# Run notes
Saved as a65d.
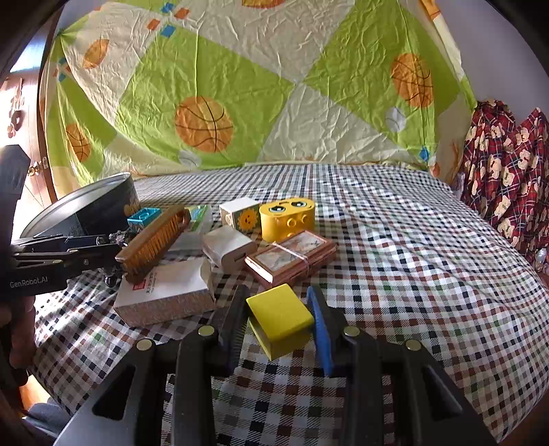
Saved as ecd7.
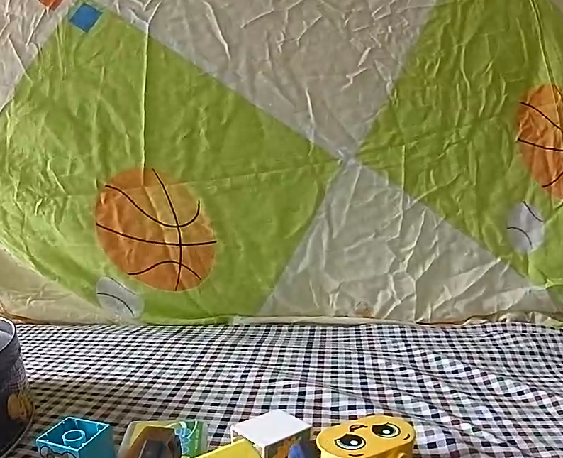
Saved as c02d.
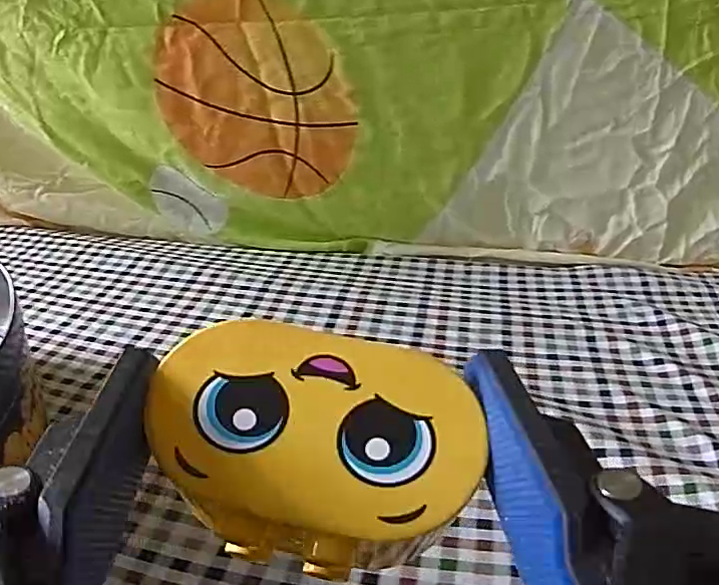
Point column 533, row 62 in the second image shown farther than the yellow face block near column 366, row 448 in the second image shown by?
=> about 0.312 meters
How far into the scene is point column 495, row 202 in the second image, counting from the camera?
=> about 0.527 meters
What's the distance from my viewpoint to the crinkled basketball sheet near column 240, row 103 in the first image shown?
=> about 0.423 meters
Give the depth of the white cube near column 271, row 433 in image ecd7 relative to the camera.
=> about 0.226 meters
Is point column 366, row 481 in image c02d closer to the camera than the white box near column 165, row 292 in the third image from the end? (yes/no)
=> yes
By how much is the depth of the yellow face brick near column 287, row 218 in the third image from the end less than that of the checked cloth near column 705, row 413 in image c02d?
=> 0.093 meters
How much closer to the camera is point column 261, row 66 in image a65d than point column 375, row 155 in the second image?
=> 0.155 meters
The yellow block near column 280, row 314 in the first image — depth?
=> about 0.094 meters
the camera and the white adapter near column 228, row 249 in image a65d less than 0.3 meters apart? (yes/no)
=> yes
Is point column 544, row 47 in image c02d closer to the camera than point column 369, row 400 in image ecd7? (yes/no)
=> no
